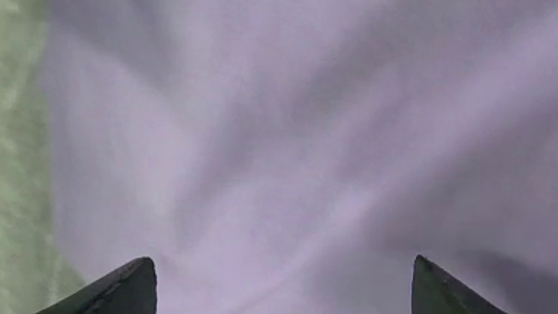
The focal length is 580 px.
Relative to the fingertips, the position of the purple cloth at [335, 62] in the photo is higher.
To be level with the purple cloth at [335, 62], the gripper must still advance 7.3cm.
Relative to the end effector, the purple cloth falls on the right.
